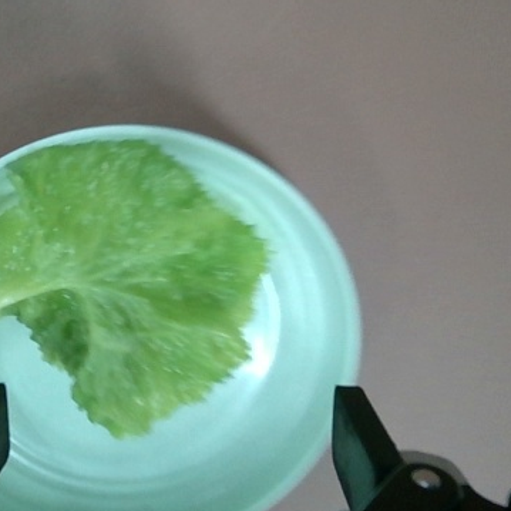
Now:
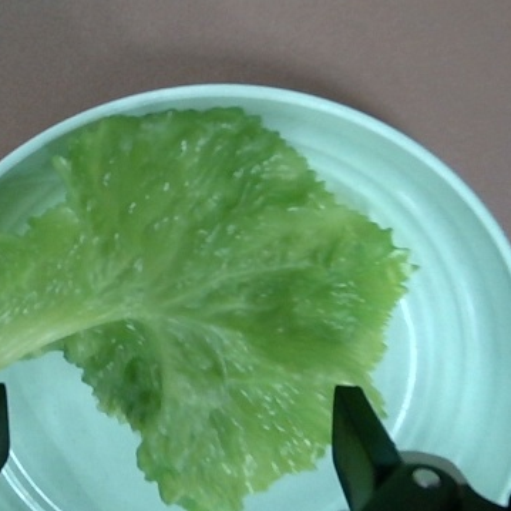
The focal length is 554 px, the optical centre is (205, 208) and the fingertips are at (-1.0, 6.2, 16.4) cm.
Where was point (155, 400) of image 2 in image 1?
[85, 350]
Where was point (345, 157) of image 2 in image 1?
[222, 174]
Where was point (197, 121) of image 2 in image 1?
[114, 149]
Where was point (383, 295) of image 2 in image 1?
[251, 272]
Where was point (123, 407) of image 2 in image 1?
[61, 358]
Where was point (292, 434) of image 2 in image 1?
[187, 375]
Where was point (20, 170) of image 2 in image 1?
out of view
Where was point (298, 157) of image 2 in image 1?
[187, 173]
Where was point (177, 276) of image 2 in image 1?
[99, 258]
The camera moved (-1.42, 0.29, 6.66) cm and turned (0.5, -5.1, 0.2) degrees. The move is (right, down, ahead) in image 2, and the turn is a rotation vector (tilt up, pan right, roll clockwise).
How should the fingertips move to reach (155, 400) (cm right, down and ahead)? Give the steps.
Match in image 1: (85, 350)
Lens distortion: small
With the camera's turn undone = (85, 350) rotated by (-0.5, 5.1, -0.2) degrees = (136, 353)
Parallax in y = 353 - 400 = -47 px
Pixels from centre = 353 - 208 = 145 px
Depth = (focal length * move down - pixels from centre * move ahead) / parallax = (554 * 0.29 - 145 * 6.66) / (-47) = (160.66 - 965.7) / (-47) = -805.04 / (-47) = 17.1 cm
Right of the camera = (x - centre x) * depth / focal length = (155 - 205) * 17.1 / 554 = -1.5 cm
Down from the camera = (y - centre y) * depth / focal length = (400 - 208) * 17.1 / 554 = 5.9 cm
Offset = (right, down, depth) - fingertips = (-1.5, 5.9, 17.1) - (-1.0, 6.2, 16.4) = (-0.5, -0.3, 0.7) cm
Between the fingers? maybe
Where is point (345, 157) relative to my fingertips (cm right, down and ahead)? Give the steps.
Match in image 1: (222, 174)
Lens distortion: small
With the camera's turn undone = (222, 174) rotated by (-0.5, 5.1, -0.2) degrees = (271, 178)
Parallax in x = 271 - 345 = -74 px
Pixels from centre = 271 - 205 = 66 px
Depth = (focal length * move right - pixels from centre * move ahead) / parallax = (554 * (-1.42) - 66 * 6.66) / (-74) = (-786.68 - 439.56) / (-74) = -1226.24 / (-74) = 16.6 cm
Right of the camera = (x - centre x) * depth / focal length = (345 - 205) * 16.6 / 554 = 4.2 cm
Down from the camera = (y - centre y) * depth / focal length = (157 - 208) * 16.6 / 554 = -1.5 cm
Offset = (right, down, depth) - fingertips = (4.2, -1.5, 16.6) - (-1.0, 6.2, 16.4) = (5.2, -7.7, 0.2) cm
Between the fingers? no
